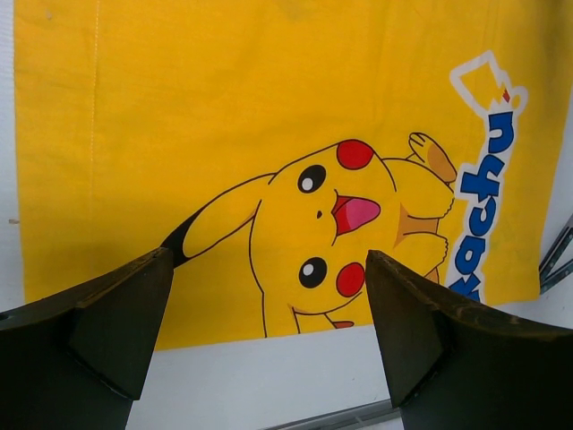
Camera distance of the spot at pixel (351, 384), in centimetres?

Roughly 37.6 cm from the viewpoint.

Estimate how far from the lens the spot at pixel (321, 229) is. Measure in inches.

Approximately 12.5 in.

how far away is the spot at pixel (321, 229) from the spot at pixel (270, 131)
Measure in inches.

That's roughly 3.9 in.

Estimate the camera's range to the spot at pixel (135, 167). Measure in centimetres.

The camera is 24.8 cm from the spot at pixel (135, 167).

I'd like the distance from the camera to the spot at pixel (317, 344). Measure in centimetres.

About 34.5 cm.

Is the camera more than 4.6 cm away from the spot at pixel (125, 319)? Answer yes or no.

yes

